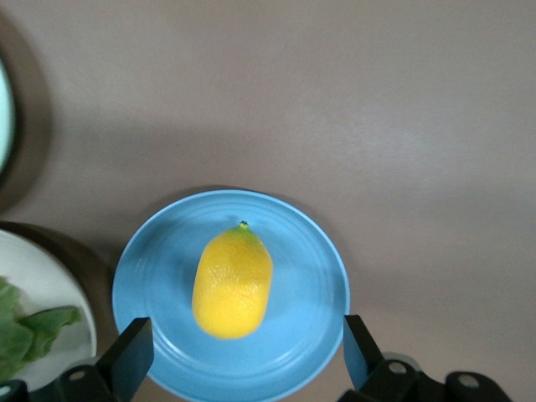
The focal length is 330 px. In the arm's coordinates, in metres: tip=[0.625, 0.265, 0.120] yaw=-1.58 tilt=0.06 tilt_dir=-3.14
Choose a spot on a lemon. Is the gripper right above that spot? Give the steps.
Lemon: pixel (233, 280)
Going straight down, the gripper lands at: (253, 270)
Error right in the image ≈ -0.014 m
Error up in the image ≈ -0.006 m
Image right, in the arm's axes = (cos(yaw), sin(yaw)) = (cos(-1.58), sin(-1.58)) = (-0.009, -1.000)
Image up, in the arm's axes = (-sin(yaw), cos(yaw)) = (1.000, -0.009)
Move = error right × image right + error up × image up = -0.014 × (-0.009, -1.000) + (-0.006) × (1.000, -0.009) = (-0.006, 0.014) m
Goal = tip + move = (0.625, 0.265) + (-0.006, 0.014) = (0.619, 0.279) m
Length of the move = √((-0.006)² + 0.014²) = 0.015 m
Lined up (within 0.02 m)? 0.015 < 0.02, so yes
